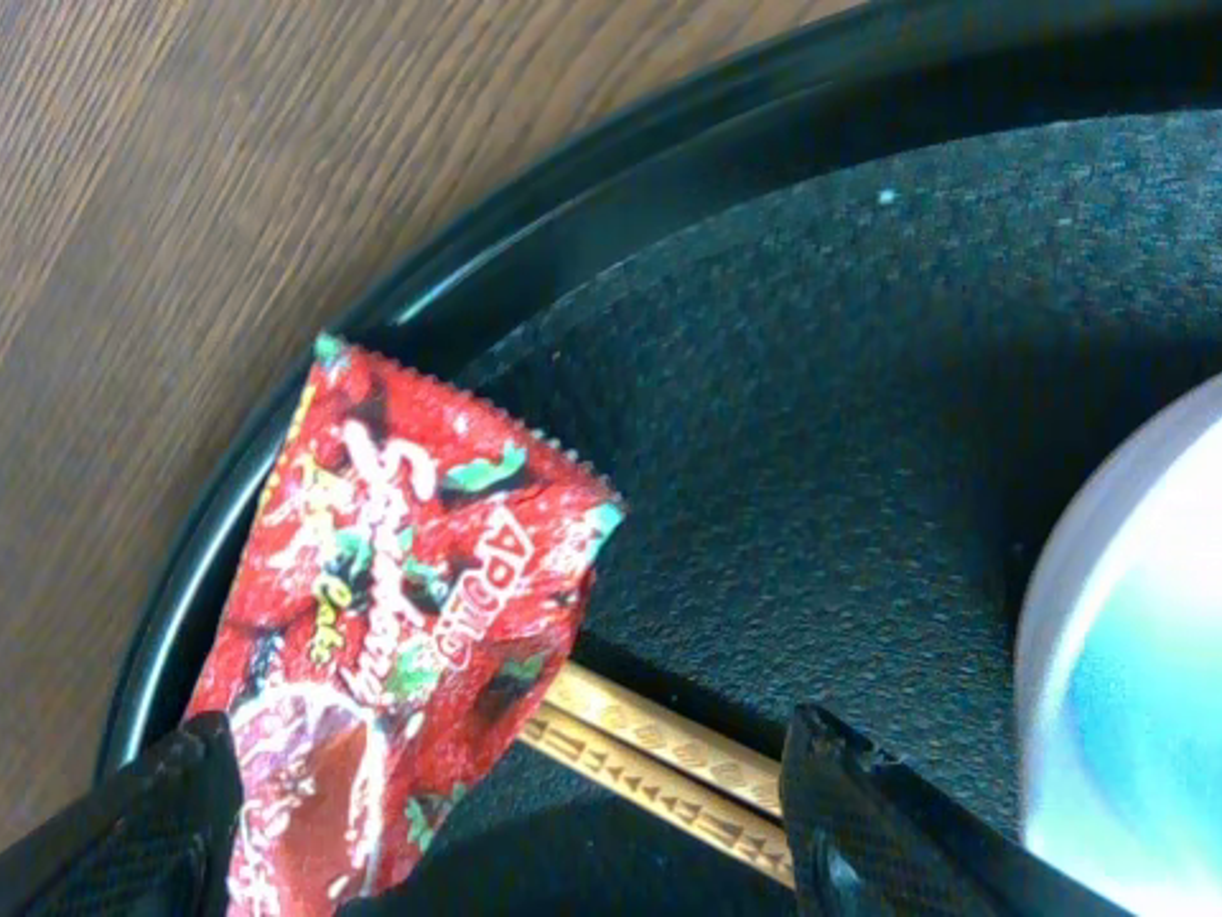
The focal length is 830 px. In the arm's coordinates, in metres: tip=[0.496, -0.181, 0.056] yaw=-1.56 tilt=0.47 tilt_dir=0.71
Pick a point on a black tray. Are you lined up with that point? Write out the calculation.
Black tray: pixel (1060, 266)
Going straight down, the gripper lands at: (607, 618)
Gap right in the picture ≈ 0.067 m
Gap up in the picture ≈ 0.059 m
Picture right, in the arm's axes = (cos(yaw), sin(yaw)) = (cos(-1.56), sin(-1.56)) = (0.011, -1.000)
Picture up, in the arm's axes = (-sin(yaw), cos(yaw)) = (1.000, 0.011)
Move = gap right × picture right + gap up × picture up = 0.067 × (0.011, -1.000) + 0.059 × (1.000, 0.011) = (0.060, -0.066) m
Goal = tip + move = (0.496, -0.181) + (0.060, -0.066) = (0.556, -0.247) m
Distance to move = √(0.060² + (-0.066)²) = 0.089 m
Lined up (within 0.02 m)? 0.089 ≥ 0.02, so no
